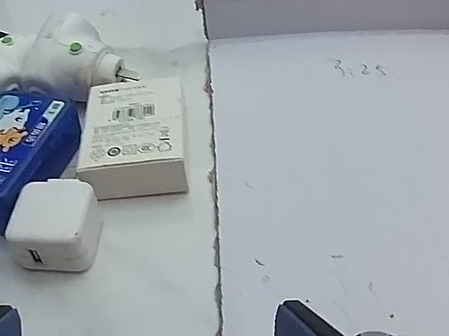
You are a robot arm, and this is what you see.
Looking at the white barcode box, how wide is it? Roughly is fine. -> About 6 cm across.
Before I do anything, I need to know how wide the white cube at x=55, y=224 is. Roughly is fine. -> About 5 cm across.
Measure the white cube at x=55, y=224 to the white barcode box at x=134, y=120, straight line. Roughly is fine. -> Just about 8 cm.
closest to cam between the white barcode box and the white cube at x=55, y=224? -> The nearer one is the white cube.
